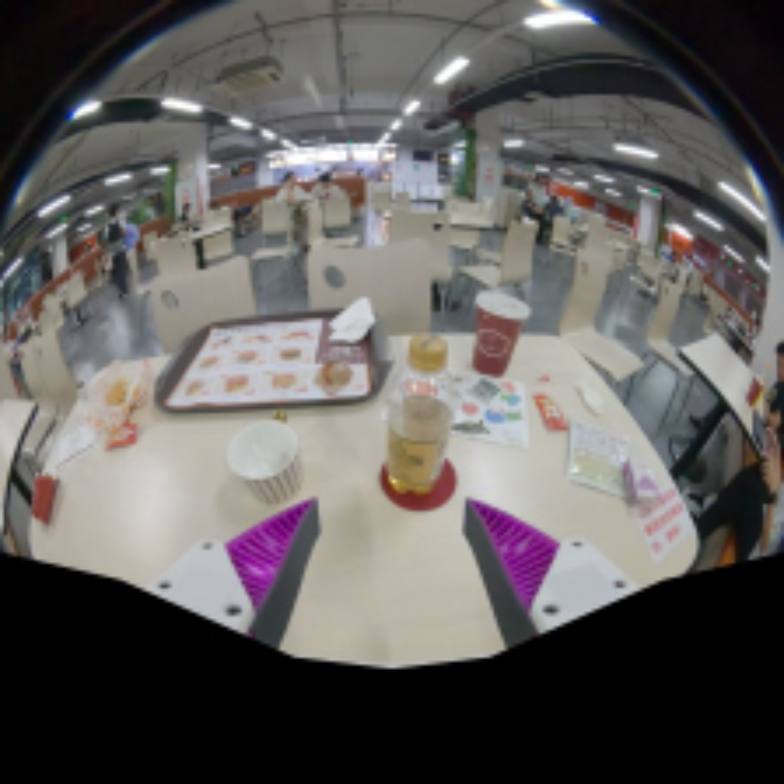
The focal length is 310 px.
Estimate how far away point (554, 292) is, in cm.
322.5
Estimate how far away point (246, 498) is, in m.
0.308
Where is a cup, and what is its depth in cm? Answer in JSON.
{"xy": [264, 456], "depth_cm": 32.5}
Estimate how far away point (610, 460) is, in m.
0.355
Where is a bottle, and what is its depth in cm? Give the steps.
Pixel: (421, 418)
Edges: (390, 416), (453, 416)
Size in the image = 453 - 390 = 63 px
Actual size ≈ 5.1 cm
Depth = focal length * actual size / size in the image = 310 * 5.1 / 63 = 25.1 cm
